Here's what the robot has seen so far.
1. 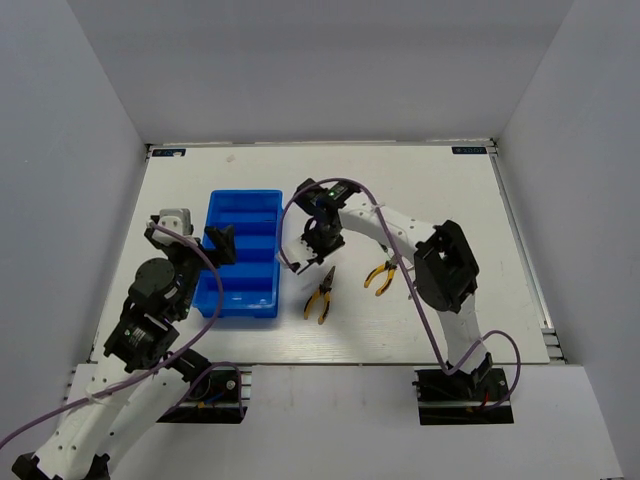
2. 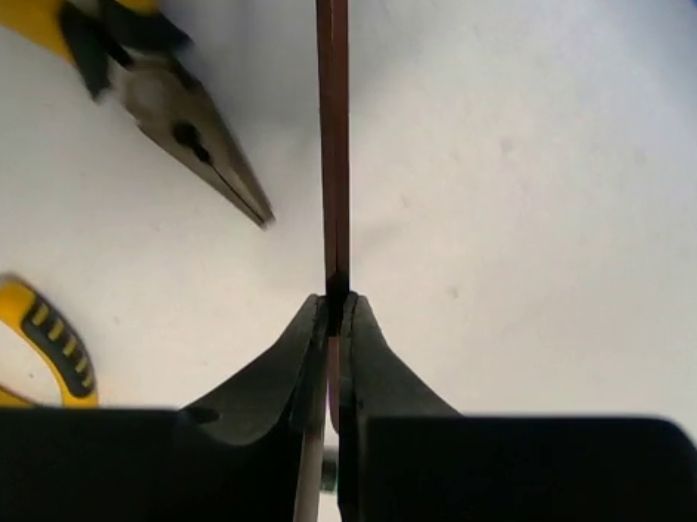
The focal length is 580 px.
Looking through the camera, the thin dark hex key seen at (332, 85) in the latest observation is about four inches away.
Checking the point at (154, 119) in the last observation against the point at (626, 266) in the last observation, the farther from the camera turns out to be the point at (626, 266) in the last observation.
